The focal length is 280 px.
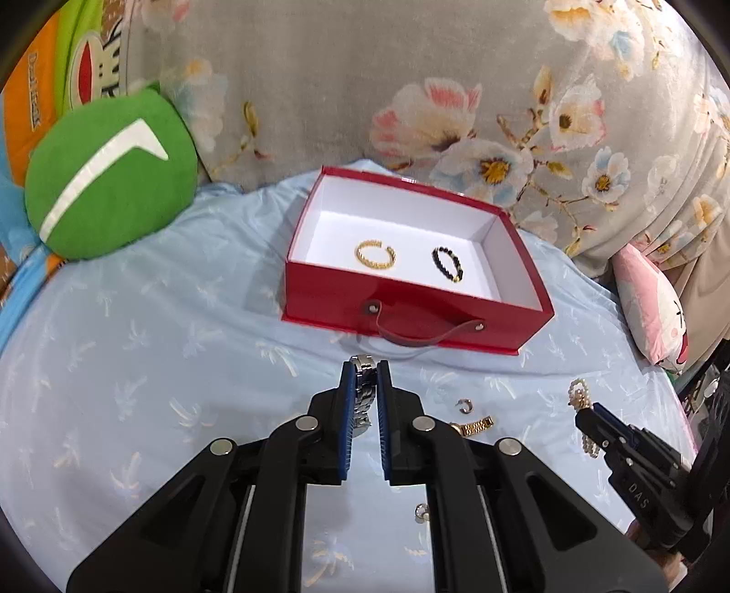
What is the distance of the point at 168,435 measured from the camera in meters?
0.182

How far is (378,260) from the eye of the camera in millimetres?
419

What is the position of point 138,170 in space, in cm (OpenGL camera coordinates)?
(-36.7, 20.3, -31.0)

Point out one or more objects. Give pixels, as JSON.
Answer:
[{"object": "green cushion", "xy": [107, 176]}, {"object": "silver watch", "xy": [363, 388]}, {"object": "pink pillow", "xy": [650, 310]}, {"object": "ring", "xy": [422, 512]}, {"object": "small hoop earring", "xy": [464, 405]}, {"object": "gold bangle", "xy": [375, 253]}]

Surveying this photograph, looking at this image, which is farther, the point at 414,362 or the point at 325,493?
the point at 414,362

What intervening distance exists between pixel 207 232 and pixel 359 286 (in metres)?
0.287

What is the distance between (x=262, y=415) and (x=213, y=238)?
0.293 metres

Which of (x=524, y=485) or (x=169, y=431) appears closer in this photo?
(x=524, y=485)

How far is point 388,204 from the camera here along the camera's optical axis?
466 mm

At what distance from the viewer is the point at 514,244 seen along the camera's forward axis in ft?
1.333

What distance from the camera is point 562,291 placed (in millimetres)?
507

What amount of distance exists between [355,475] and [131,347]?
0.270 metres

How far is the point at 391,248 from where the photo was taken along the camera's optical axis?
444 mm

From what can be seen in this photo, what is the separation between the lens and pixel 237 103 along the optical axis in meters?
0.364

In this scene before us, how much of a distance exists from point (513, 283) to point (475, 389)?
0.194m

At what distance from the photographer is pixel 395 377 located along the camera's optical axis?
0.964ft

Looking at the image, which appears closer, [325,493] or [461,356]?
[325,493]

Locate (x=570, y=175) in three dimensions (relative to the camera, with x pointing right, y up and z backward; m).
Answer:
(0.458, 0.268, -0.458)
